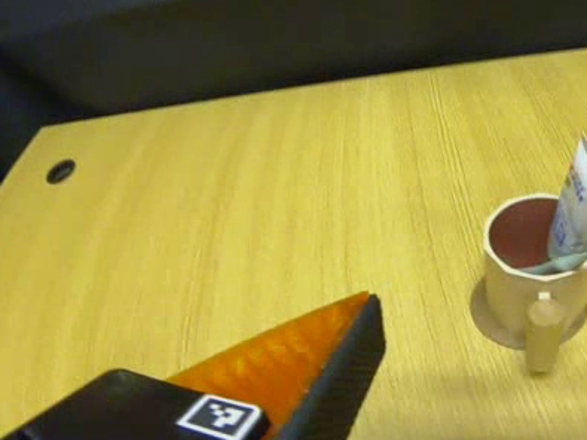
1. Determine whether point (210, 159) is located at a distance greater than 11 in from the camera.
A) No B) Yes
B) Yes
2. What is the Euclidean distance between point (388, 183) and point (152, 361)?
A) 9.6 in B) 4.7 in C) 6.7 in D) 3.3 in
A) 9.6 in
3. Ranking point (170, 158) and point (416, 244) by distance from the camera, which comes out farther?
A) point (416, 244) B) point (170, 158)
B) point (170, 158)
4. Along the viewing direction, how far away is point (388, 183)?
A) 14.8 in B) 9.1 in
A) 14.8 in
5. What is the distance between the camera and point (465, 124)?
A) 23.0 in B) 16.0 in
B) 16.0 in
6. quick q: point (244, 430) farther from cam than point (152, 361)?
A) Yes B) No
B) No
